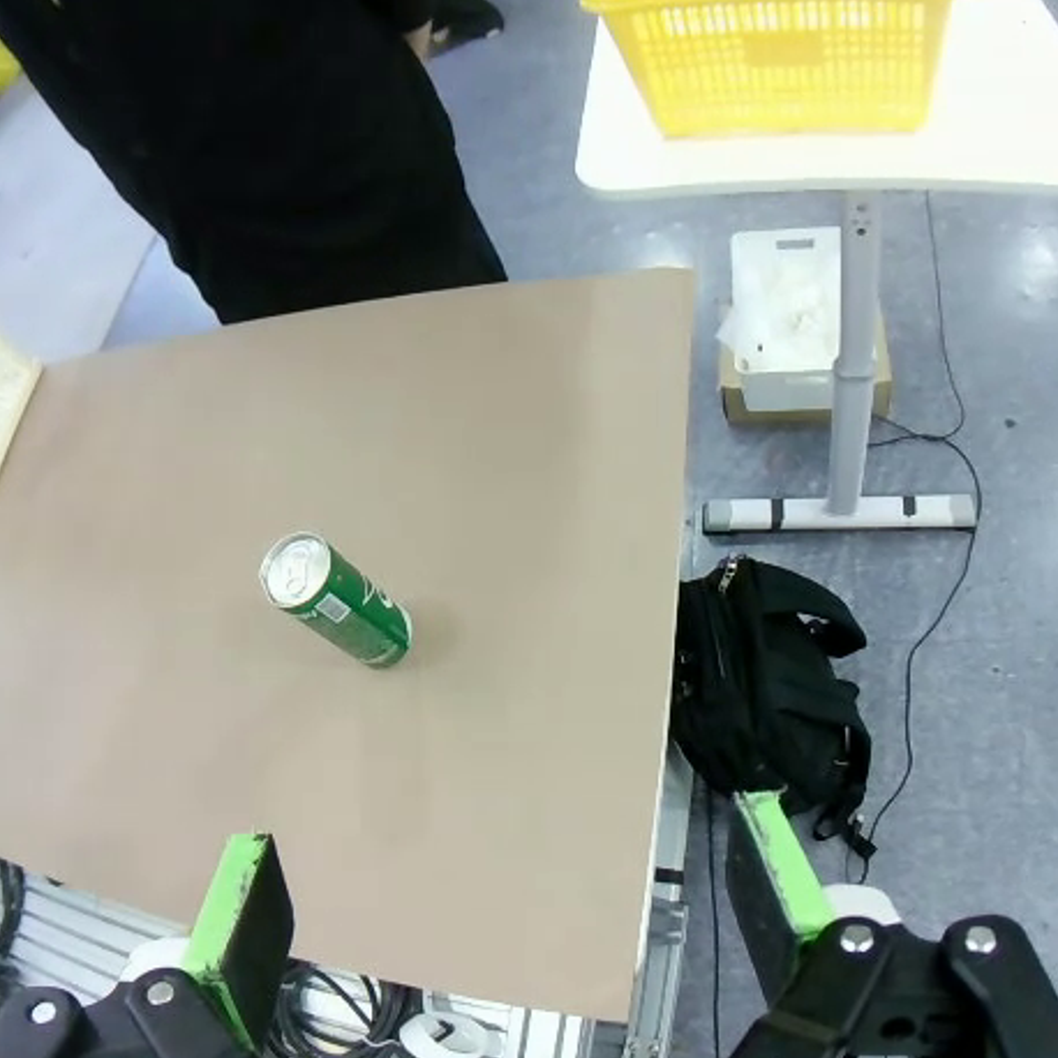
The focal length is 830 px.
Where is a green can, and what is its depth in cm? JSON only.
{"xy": [310, 583], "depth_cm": 51.8}
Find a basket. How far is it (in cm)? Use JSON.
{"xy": [735, 58], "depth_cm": 66.4}
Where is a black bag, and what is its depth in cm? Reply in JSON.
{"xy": [768, 721], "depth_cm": 104.9}
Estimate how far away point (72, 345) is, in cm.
259.6
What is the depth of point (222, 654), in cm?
68.1
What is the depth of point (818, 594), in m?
1.167
